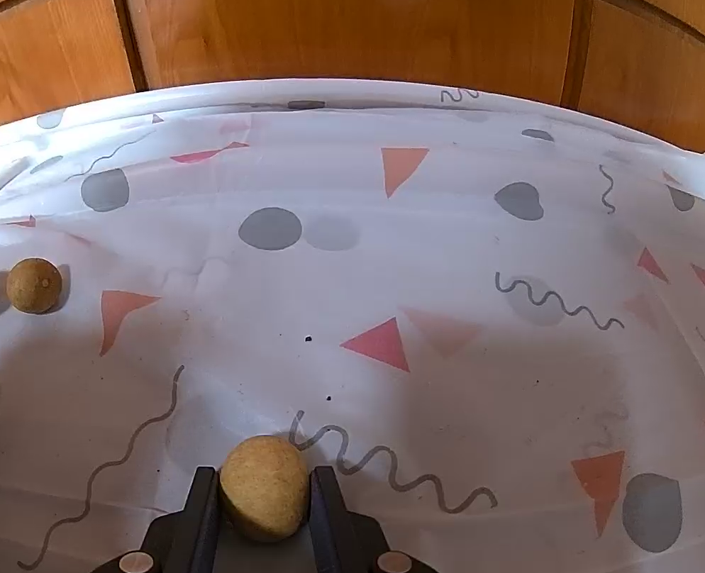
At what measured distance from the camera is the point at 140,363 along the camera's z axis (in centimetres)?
14.3

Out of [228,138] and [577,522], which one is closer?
[577,522]

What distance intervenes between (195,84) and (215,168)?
0.177 metres

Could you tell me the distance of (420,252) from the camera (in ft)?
0.662

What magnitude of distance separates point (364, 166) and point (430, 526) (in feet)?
0.568

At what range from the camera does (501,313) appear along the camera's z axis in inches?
6.95

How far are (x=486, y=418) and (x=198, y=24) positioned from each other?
1.150ft

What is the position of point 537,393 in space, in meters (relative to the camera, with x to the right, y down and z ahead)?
(0.069, 0.035, 0.146)

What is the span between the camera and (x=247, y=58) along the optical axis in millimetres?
325

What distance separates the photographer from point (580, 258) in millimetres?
210

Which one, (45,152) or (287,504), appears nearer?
(287,504)

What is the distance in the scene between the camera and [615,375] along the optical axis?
0.509 ft

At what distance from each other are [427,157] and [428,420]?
0.141 m

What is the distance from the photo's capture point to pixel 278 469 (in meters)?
0.102

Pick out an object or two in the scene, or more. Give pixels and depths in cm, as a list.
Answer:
- round tan fruit (264, 487): 9.8 cm

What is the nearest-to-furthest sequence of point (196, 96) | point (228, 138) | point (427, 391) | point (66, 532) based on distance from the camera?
point (66, 532)
point (427, 391)
point (228, 138)
point (196, 96)

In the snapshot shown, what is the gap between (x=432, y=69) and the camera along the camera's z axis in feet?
1.111

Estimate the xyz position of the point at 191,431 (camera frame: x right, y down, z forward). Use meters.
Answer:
(-0.050, 0.045, 0.124)
